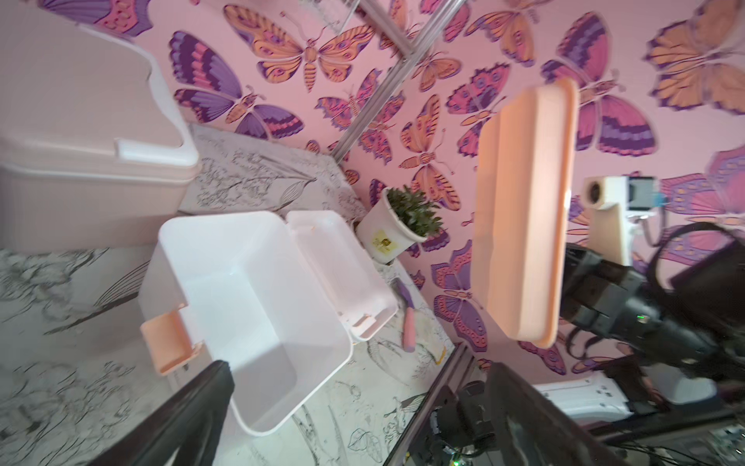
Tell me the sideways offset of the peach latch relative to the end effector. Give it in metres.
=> 0.165 m to the left
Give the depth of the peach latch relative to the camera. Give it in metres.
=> About 0.223 m
